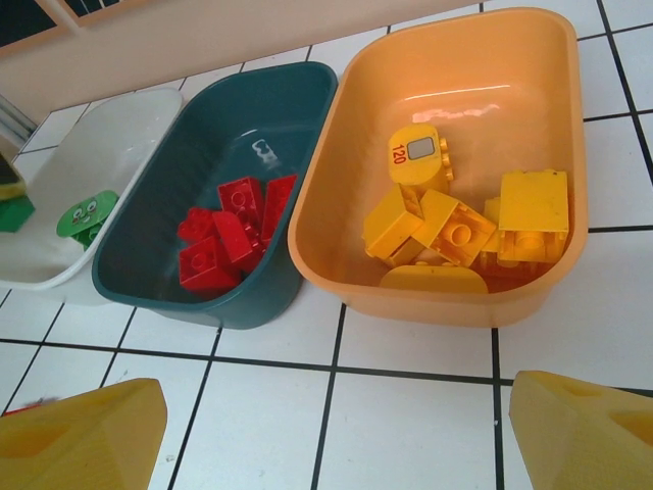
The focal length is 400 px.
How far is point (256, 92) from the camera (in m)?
0.394
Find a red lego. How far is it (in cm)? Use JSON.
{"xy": [207, 273], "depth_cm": 29.3}
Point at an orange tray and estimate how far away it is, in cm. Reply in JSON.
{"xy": [493, 79], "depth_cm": 33.8}
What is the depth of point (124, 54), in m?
0.571
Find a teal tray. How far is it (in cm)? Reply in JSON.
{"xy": [275, 106], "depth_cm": 40.2}
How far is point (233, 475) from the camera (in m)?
0.251
